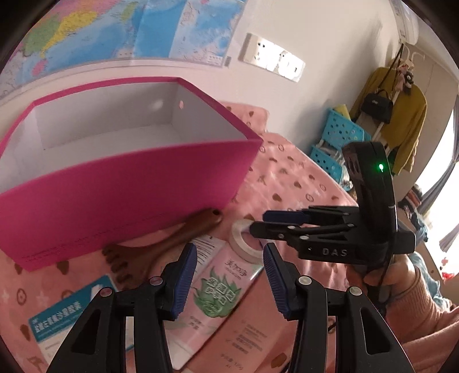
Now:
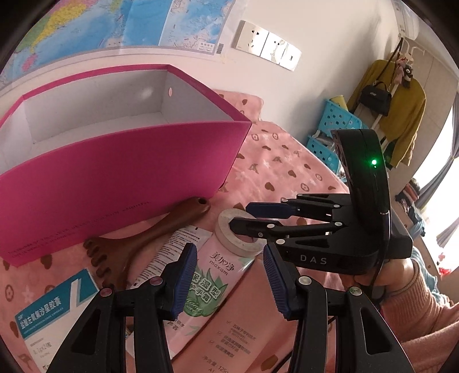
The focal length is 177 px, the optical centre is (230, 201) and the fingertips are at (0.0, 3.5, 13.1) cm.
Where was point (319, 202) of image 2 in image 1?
[327, 211]
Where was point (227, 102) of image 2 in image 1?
[236, 117]
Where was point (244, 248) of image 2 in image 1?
[255, 255]
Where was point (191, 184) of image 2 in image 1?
[204, 196]
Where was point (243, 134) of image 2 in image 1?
[255, 151]
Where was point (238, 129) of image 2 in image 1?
[251, 147]
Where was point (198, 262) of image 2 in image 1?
[215, 269]
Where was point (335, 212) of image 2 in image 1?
[345, 218]
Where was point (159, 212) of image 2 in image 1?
[175, 221]
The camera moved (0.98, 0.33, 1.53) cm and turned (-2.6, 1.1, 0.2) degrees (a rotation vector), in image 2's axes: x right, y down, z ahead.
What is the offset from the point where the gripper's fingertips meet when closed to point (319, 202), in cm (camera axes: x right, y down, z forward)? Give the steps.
Same point in image 1: (327, 211)
Lens distortion: too large to triangulate
Depth ≈ 18.1 cm
Right of the camera ≈ 10.0 cm
Down from the camera ≈ 0.1 cm
Offset = (right, down, depth) − fingertips = (10.0, 0.1, 18.1) − (0.0, 3.5, 13.1) = (10.0, -3.4, 5.0) cm
Between the fingers? no
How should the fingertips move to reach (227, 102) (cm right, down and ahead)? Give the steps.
Same point in image 1: (236, 117)
Lens distortion: too large to triangulate
Depth ≈ 16.9 cm
Right of the camera ≈ -0.3 cm
Down from the camera ≈ -10.6 cm
Offset = (right, down, depth) − fingertips = (-0.3, -10.6, 16.9) − (0.0, 3.5, 13.1) = (-0.3, -14.1, 3.8) cm
Between the fingers? no
